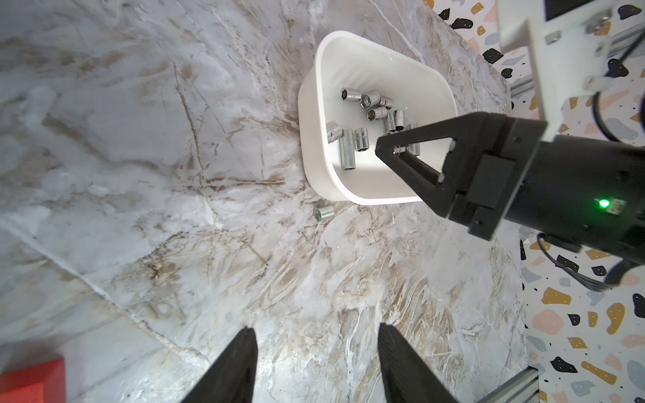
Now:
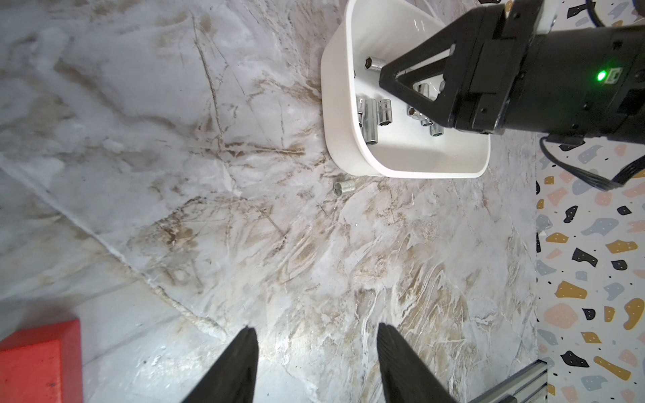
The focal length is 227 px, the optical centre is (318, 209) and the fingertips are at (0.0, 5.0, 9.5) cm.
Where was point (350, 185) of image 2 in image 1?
[329, 210]
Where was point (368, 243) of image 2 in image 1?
[350, 264]
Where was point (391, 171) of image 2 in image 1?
[367, 200]
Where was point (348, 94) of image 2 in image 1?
[320, 136]
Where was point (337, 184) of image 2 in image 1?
[317, 210]
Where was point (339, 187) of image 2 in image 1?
[319, 213]
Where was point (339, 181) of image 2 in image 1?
[319, 207]
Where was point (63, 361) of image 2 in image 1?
[47, 401]
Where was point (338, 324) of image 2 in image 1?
[322, 345]
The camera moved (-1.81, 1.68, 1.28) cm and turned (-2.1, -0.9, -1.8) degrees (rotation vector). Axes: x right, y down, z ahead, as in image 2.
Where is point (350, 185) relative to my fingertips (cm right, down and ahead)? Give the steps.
Same point in image 1: (329, 210)
Lens distortion: small
With the camera's turn undone = (329, 210) rotated by (2.1, 0.9, 1.8) degrees = (333, 202)
Disparity in x = 333 - 350 = -17 px
Pixels from centre = 333 - 318 = 15 px
Depth = (focal length * move right - pixels from centre * move ahead) / disparity = (227 * (-1.81) - 15 * 1.28) / (-17) = (-410.87 - 19.2) / (-17) = -430.07 / (-17) = 25.3 cm
Right of the camera: about 3.5 cm
Down from the camera: about -2.5 cm
From the fingertips = (right, down, depth) - fingertips = (3.5, -2.5, 25.3) - (0.0, 5.0, 9.5) = (3.5, -7.5, 15.8) cm
Between the fingers? no
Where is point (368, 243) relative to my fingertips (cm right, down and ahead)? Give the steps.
Same point in image 1: (350, 264)
Lens distortion: small
With the camera's turn undone = (350, 264) rotated by (2.1, 0.9, 1.8) degrees = (352, 256)
Disparity in x = 352 - 368 = -16 px
Pixels from centre = 352 - 318 = 34 px
Depth = (focal length * move right - pixels from centre * move ahead) / disparity = (227 * (-1.81) - 34 * 1.28) / (-16) = (-410.87 - 43.52) / (-16) = -454.39 / (-16) = 28.4 cm
Right of the camera: about 6.3 cm
Down from the camera: about 4.0 cm
From the fingertips = (right, down, depth) - fingertips = (6.3, 4.0, 28.4) - (0.0, 5.0, 9.5) = (6.3, -1.0, 18.9) cm
Between the fingers? no
